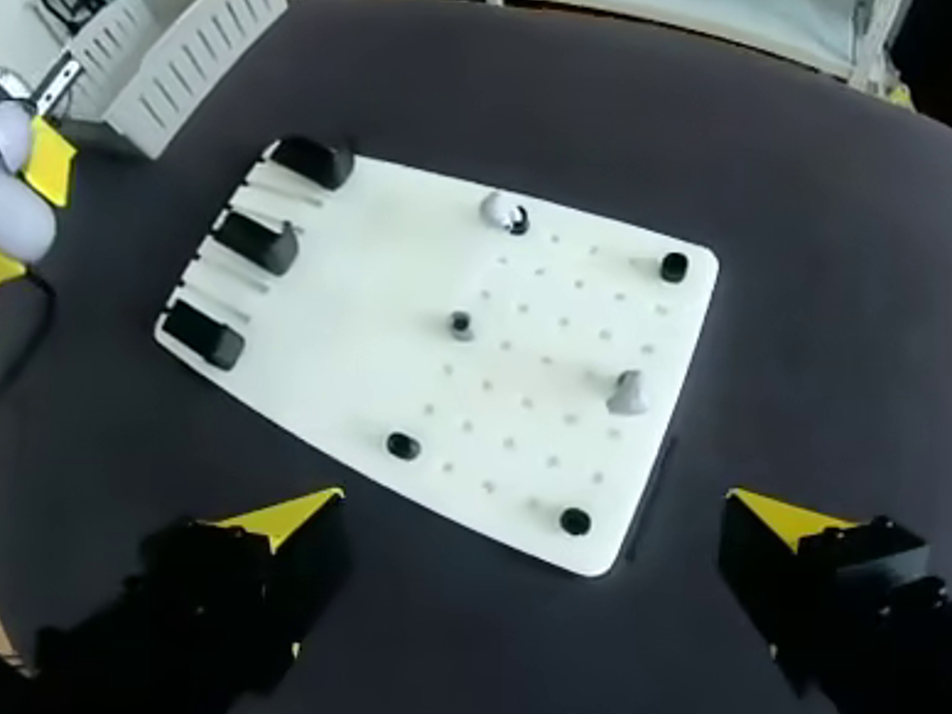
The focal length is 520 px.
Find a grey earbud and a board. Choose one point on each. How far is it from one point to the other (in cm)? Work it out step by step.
Grey earbud: at (629, 391), depth ≈ 21.1 cm
Board: at (533, 410), depth ≈ 22.1 cm
Difference across the image ≈ 4.1 cm
Depth difference = 22.1 - 21.1 = 1.0 cm
Total distance = sqrt(difference across the image^2 + depth difference^2) = sqrt(4.1^2 + 1.0^2) = 4.2 cm
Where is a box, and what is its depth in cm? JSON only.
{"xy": [163, 42], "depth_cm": 29.3}
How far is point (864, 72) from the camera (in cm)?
107.1
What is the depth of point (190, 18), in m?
0.307
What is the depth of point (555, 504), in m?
0.204
